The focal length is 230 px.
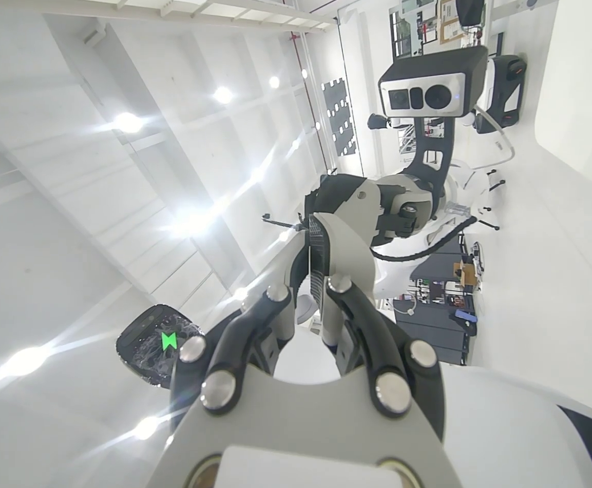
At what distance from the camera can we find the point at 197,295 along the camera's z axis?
13.154ft

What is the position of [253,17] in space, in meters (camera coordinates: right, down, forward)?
(-0.798, -4.349, 4.126)

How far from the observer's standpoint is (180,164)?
359.6 centimetres

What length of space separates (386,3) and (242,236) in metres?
5.931

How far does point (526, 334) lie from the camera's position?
6.447 ft

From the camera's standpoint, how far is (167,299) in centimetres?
346.9

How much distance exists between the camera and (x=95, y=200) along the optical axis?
2637 millimetres

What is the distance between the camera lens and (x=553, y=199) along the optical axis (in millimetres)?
1517

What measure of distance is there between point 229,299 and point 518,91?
503.2 cm

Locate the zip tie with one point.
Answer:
(280, 222)

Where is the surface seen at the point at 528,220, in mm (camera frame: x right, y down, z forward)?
(2020, -210, 1877)

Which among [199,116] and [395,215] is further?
[199,116]

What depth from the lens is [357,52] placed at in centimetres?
526.6

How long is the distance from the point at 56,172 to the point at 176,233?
1455 mm

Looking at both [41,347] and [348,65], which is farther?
[348,65]

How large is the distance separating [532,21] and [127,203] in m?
4.359

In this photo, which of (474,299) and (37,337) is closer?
(37,337)

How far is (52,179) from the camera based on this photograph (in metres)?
2.321
